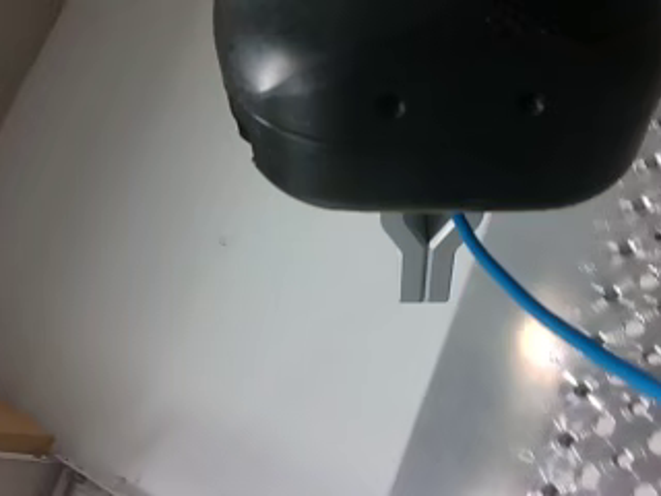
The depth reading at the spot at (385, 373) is 1.06 metres.
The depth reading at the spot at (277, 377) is 1.17 metres.
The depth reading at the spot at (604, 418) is 0.23 metres.
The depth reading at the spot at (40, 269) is 1.71 metres.
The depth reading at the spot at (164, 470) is 1.23 metres.
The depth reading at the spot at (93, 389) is 1.42 metres.
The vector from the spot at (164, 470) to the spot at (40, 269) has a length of 0.75 metres.
